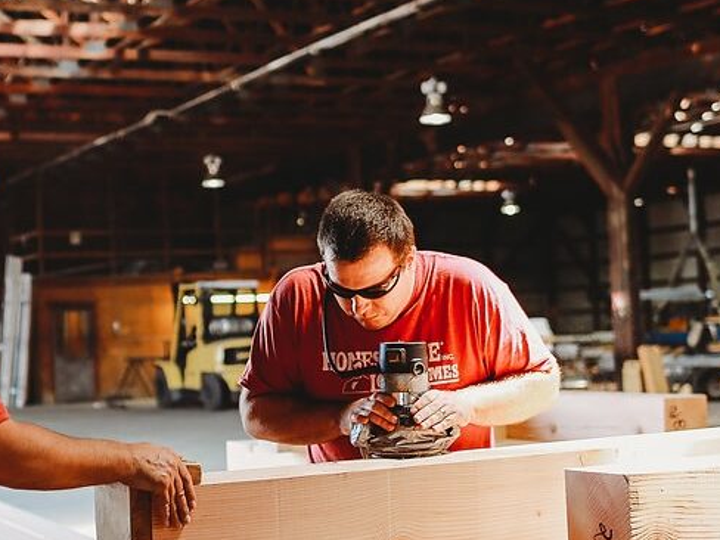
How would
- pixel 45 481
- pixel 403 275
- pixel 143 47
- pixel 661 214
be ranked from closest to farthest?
pixel 45 481, pixel 403 275, pixel 143 47, pixel 661 214

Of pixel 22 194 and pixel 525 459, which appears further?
pixel 22 194

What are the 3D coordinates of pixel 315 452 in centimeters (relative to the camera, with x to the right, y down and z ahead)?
(-14, 57, 379)

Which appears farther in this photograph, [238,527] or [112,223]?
[112,223]

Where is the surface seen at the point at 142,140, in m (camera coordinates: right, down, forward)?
(-3.76, -2.23, 20.90)

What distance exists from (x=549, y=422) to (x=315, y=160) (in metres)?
18.1

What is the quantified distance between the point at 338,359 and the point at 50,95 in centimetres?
1449

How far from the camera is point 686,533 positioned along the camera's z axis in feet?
7.37

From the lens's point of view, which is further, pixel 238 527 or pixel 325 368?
pixel 325 368

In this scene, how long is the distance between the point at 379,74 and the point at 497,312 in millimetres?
13944

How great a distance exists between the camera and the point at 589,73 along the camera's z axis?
641 inches

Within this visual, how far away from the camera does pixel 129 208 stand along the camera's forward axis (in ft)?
93.8

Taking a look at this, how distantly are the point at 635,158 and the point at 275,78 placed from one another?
485 centimetres

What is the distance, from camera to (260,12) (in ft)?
41.9

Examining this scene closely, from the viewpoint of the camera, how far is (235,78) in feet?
52.9

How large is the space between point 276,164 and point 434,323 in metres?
21.7

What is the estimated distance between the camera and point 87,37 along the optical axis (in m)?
13.7

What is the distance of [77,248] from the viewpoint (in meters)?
27.9

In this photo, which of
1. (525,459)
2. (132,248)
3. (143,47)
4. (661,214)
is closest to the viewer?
(525,459)

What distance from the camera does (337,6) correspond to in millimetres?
14046

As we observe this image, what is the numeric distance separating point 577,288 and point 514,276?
73.7 inches

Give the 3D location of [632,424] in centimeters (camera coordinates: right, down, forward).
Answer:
(135, 77, 611)

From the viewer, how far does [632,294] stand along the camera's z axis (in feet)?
51.1
